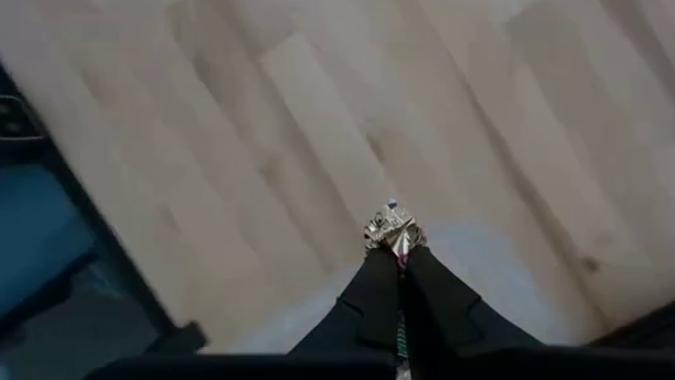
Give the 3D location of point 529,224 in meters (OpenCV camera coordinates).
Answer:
(0.159, 0.028, 0.336)

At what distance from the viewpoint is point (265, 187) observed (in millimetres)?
360

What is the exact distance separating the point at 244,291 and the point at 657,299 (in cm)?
35.1

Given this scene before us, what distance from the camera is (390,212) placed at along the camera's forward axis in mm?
106

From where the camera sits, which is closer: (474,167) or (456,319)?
(456,319)

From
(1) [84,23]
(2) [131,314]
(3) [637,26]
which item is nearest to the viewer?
(3) [637,26]

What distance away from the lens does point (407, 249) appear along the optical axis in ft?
0.327

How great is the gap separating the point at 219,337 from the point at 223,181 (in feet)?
0.477

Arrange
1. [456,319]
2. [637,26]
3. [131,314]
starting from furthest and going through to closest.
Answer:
[131,314] → [637,26] → [456,319]

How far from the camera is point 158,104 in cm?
36.2

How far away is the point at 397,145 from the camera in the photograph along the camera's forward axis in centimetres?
34.1

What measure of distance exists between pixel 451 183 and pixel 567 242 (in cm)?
10.7

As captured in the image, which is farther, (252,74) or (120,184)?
(120,184)

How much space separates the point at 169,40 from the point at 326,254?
227 mm

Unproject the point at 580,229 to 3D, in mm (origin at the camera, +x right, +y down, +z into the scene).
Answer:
(199, 32, 331)

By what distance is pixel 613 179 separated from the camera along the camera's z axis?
32.3 cm

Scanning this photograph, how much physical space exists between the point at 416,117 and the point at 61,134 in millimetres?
316

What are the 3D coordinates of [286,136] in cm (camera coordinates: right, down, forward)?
(-4.3, -4.5, 35.2)

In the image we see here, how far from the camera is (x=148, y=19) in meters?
0.354

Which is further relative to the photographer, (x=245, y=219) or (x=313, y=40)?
(x=245, y=219)

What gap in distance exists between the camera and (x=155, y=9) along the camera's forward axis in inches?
13.87

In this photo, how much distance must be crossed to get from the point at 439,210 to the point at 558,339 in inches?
5.98

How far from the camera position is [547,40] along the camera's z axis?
0.317m
